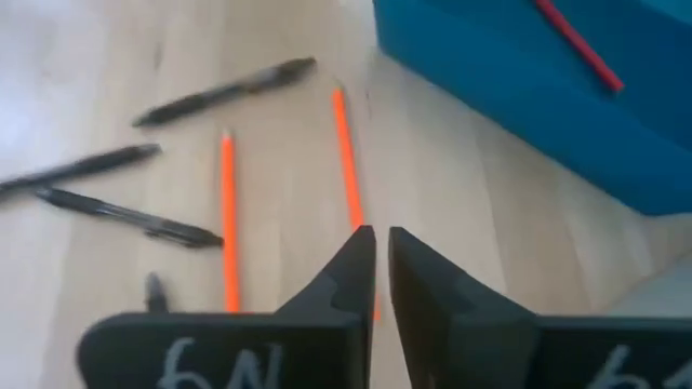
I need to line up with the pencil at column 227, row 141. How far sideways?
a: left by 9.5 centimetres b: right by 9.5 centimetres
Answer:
a
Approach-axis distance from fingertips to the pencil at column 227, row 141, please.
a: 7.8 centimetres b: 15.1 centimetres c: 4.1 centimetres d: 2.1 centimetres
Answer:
b
